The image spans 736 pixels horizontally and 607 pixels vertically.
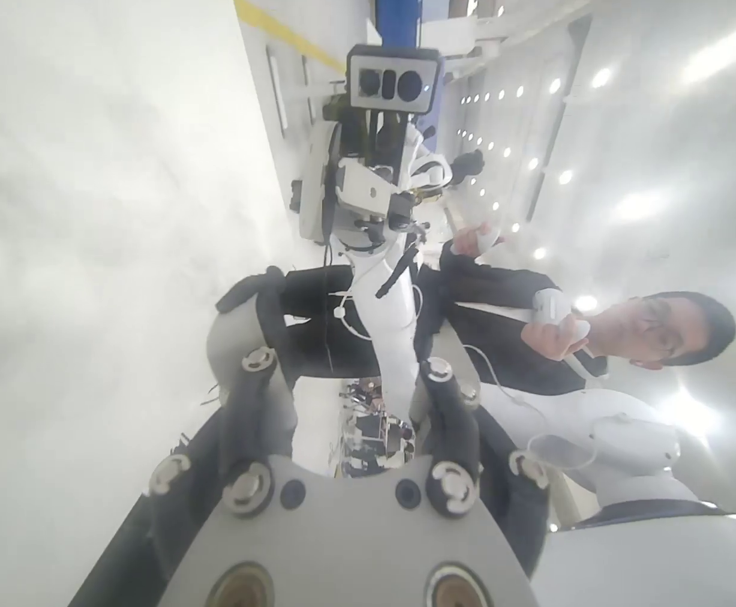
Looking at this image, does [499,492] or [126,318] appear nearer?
[499,492]

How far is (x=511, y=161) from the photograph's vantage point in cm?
578.3

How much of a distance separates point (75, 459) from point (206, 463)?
24.5 centimetres

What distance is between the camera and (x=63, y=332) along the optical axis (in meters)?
0.191

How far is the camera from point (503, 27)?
4.742 metres

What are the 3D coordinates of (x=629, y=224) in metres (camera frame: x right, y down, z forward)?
(3.701, -1.123, 3.968)

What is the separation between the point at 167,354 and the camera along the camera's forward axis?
0.280 m

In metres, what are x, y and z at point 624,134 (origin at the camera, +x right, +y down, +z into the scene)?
(3.563, -2.370, 3.896)

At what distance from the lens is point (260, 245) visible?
46.2 centimetres

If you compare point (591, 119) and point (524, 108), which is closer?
point (591, 119)

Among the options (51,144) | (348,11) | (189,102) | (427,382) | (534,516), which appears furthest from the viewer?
(348,11)

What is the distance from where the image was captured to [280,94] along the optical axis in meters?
1.862

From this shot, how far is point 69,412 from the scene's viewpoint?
7.66 inches

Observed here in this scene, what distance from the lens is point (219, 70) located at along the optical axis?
0.353m

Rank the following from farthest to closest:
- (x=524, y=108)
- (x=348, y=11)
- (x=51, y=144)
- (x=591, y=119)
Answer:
(x=524, y=108) > (x=591, y=119) > (x=348, y=11) > (x=51, y=144)

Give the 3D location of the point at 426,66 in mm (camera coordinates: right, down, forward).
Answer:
(40, -165, 188)

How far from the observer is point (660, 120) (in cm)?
350.8

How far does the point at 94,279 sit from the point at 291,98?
2449mm

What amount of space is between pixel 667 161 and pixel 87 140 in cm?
538.1

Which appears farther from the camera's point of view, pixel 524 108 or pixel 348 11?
pixel 524 108

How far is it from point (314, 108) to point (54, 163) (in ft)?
9.545

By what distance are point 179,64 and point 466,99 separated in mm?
7109

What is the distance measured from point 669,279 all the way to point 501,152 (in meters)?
3.809
